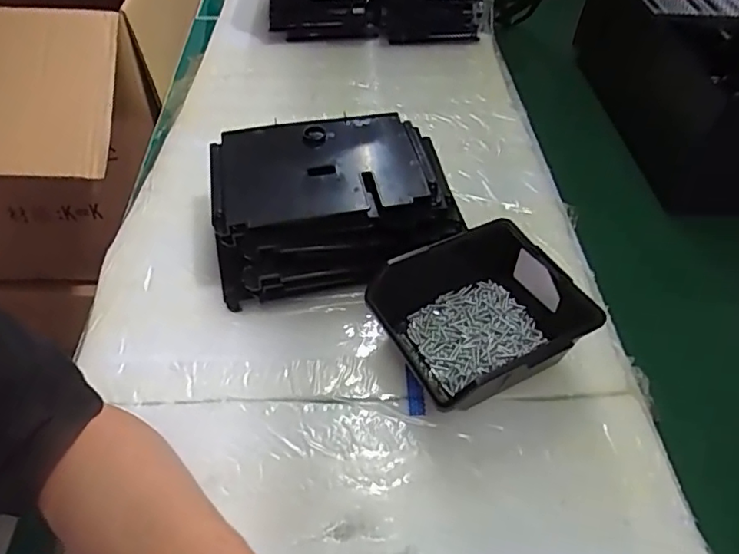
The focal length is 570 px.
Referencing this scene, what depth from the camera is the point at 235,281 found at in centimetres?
46.8

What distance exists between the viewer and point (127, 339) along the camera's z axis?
1.489 feet

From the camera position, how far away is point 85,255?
32.47 inches

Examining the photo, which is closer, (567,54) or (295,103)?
(295,103)

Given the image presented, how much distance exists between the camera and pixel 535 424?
1.331 ft

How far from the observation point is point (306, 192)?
1.530 ft

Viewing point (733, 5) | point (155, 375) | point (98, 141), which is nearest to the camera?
point (155, 375)

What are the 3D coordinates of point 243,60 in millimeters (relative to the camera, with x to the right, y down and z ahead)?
(-162, -280, 735)

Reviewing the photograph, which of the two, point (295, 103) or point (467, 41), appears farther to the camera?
point (467, 41)

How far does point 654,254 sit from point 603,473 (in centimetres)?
39.1

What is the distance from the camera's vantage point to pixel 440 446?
0.396m

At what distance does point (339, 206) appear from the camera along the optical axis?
0.451m

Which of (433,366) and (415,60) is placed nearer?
(433,366)

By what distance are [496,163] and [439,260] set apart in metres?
0.213

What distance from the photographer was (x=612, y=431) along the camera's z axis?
40.5 cm

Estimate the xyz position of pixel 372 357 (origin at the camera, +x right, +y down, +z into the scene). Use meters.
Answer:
(0.002, 0.062, 0.444)

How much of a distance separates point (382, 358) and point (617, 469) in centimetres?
18.1

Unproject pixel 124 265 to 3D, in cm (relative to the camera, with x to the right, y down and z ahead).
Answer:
(-21.6, -1.0, 50.3)

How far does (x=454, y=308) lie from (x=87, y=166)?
1.257 feet

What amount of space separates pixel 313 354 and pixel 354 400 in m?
0.052

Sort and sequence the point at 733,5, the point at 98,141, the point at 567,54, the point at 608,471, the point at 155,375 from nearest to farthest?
the point at 608,471
the point at 155,375
the point at 98,141
the point at 733,5
the point at 567,54

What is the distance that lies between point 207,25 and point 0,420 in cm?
75.6

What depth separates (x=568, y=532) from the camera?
36.1 cm
